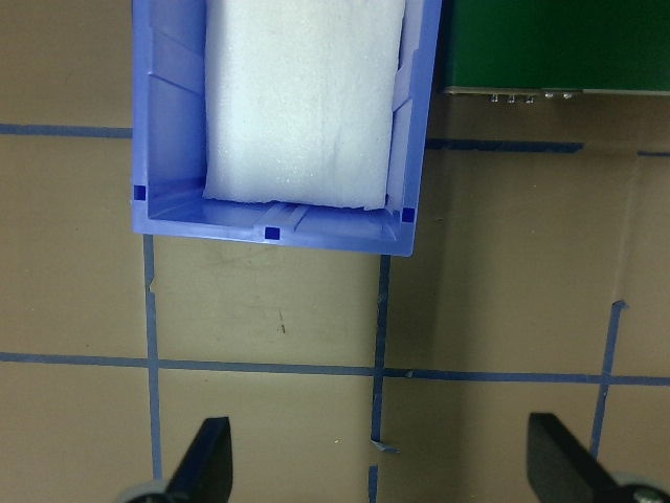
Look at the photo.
Gripper-to-blue bin at pixel column 171, row 206 alignment offset, please. Answer in cm.
left: 14.6 cm and up: 6.8 cm

From the fingertips, how far forward (along the gripper axis) is the blue bin at pixel column 171, row 206 (cm)?
about 23.1 cm

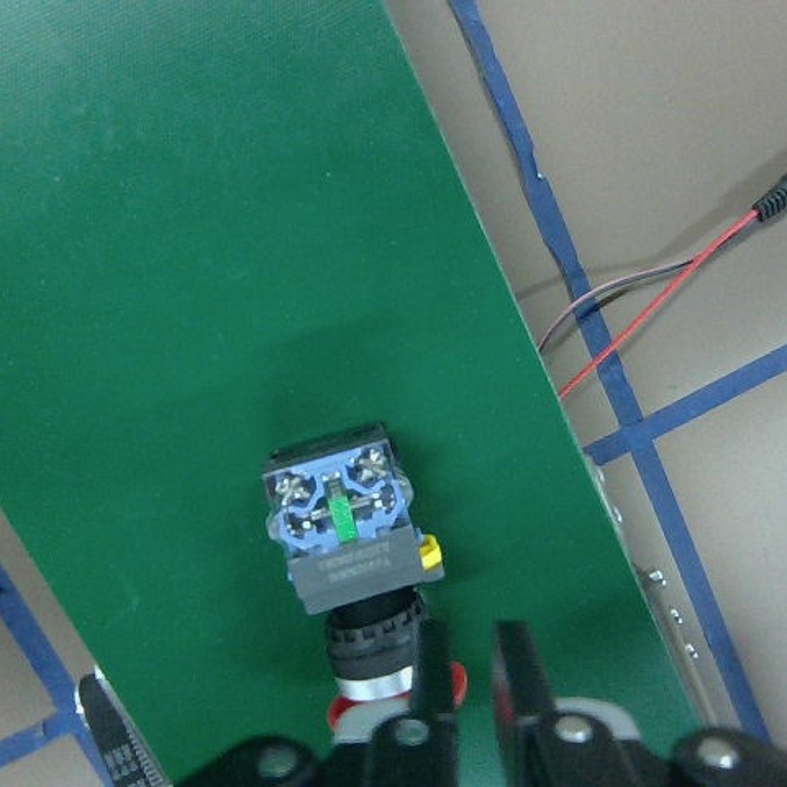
Gripper-to-green conveyor belt at pixel column 191, row 250 alignment offset, please. Answer in cm.
left: 7.1 cm and up: 9.0 cm

From the fingertips, how far forward (along the gripper axis) is the green conveyor belt at pixel column 191, row 250 (cm)?
about 5.0 cm

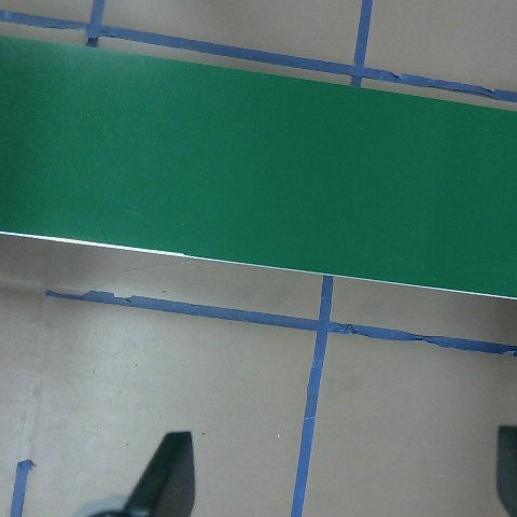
Gripper-to-green conveyor belt at pixel column 88, row 144 alignment offset, please. Answer in cm.
left: 17.9 cm and up: 12.0 cm

From the fingertips, how far forward (along the gripper axis) is the green conveyor belt at pixel column 88, row 144 (cm)?
about 23.9 cm

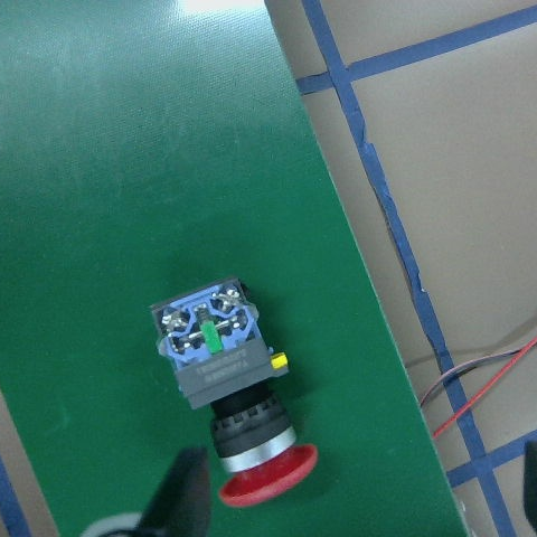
Gripper-to-yellow button at pixel column 279, row 360 alignment offset, please. Answer in cm.
left: 2.9 cm and up: 2.0 cm

From the fingertips, how far forward (along the gripper axis) is the yellow button at pixel column 279, row 360 (cm)?
about 3.5 cm

